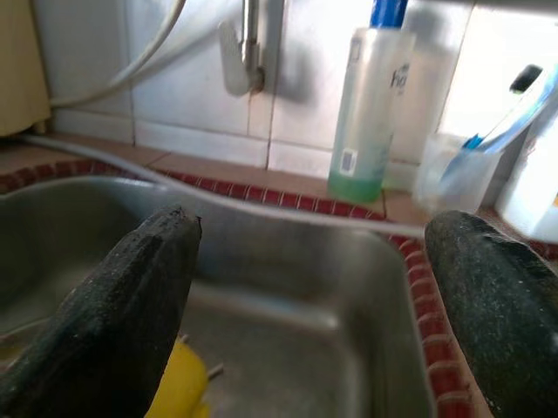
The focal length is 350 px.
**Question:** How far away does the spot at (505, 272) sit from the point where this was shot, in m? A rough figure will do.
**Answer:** approximately 0.07m

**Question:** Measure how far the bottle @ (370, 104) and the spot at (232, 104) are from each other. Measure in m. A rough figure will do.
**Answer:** approximately 0.18m

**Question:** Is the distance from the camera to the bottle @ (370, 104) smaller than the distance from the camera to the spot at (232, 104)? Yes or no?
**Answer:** yes

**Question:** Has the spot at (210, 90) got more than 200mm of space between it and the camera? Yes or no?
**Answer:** yes

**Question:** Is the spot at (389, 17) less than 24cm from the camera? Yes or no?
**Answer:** no

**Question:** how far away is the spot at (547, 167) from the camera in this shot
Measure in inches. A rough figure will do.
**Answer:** approximately 13in

